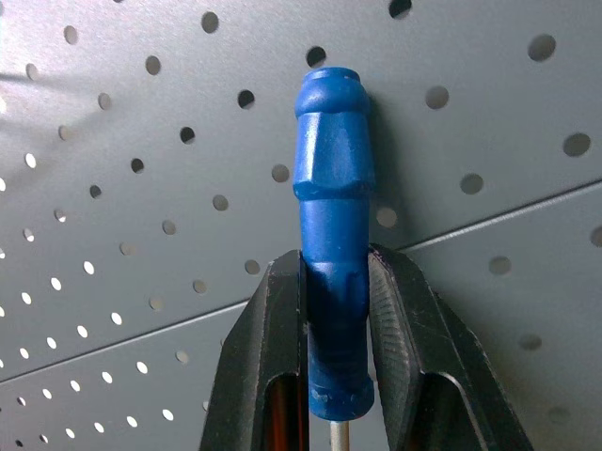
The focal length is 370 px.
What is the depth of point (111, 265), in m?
0.15
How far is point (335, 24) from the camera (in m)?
0.11
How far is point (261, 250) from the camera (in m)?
0.13
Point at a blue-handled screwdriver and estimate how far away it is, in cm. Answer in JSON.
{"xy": [333, 183], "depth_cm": 8.8}
